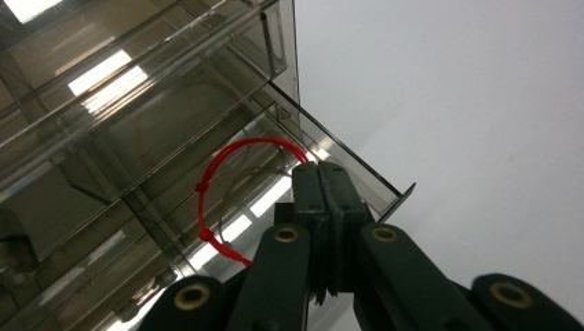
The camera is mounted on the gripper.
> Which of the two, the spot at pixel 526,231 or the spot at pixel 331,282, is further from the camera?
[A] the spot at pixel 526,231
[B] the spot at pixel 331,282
A
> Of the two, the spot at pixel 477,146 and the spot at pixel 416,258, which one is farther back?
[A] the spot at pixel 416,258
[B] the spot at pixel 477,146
B
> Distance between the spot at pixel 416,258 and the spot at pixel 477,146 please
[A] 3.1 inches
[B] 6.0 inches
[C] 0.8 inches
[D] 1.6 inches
B
